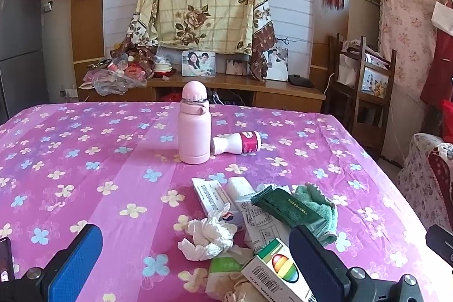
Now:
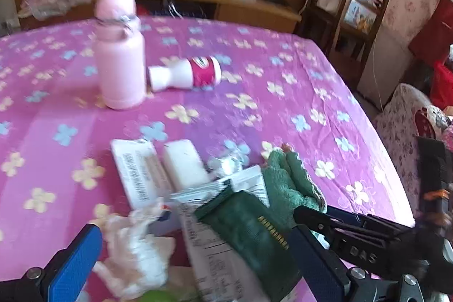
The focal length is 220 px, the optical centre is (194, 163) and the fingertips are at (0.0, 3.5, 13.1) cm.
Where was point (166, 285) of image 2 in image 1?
[231, 253]
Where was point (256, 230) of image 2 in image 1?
[287, 205]
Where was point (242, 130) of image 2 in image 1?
[278, 178]
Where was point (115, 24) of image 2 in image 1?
[195, 103]
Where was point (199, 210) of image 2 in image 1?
[254, 198]
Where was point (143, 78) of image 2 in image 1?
[209, 144]
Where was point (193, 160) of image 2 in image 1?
[247, 186]
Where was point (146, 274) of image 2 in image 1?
[221, 235]
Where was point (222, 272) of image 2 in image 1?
[268, 237]
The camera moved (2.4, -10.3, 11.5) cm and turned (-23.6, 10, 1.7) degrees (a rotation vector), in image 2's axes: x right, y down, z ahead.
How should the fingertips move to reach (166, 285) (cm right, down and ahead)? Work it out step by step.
Same point in image 1: (231, 253)
Lens distortion: large, but it has little effect on this depth
With the camera's turn undone = (231, 253) rotated by (23.6, -10, -1.7) degrees = (192, 157)
Disparity in y = 157 − 285 = -128 px
Pixels from centre = 157 − 163 = -6 px
Depth = (focal length × move down − pixels from centre × move ahead) ÷ disparity = (220 × (-10.3) − (-6) × 11.5) ÷ (-128) = (-2266 − (-69)) ÷ (-128) = -2197 ÷ (-128) = 17.2 cm
Right of the camera ≈ -2.4 cm
Down from the camera ≈ 10.8 cm
Offset = (right, down, depth) − fingertips = (-2.4, 10.8, 17.2) − (0.0, 3.5, 13.1) = (-2.4, 7.3, 4.1) cm
Would the fingertips close on that exact spot? no
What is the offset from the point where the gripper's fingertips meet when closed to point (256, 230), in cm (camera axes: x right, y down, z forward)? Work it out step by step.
Same point in image 1: (287, 205)
Lens distortion: small
With the camera's turn undone = (287, 205) rotated by (23.6, -10, -1.7) degrees = (244, 111)
Disparity in y = 111 − 230 = -119 px
Pixels from centre = 111 − 163 = -52 px
Depth = (focal length × move down − pixels from centre × move ahead) ÷ disparity = (220 × (-10.3) − (-52) × 11.5) ÷ (-119) = (-2266 − (-598)) ÷ (-119) = -1668 ÷ (-119) = 14.0 cm
Right of the camera ≈ 4.2 cm
Down from the camera ≈ 4.5 cm
Offset = (right, down, depth) − fingertips = (4.2, 4.5, 14.0) − (0.0, 3.5, 13.1) = (4.2, 1.0, 0.9) cm
Would the fingertips close on that exact spot? maybe
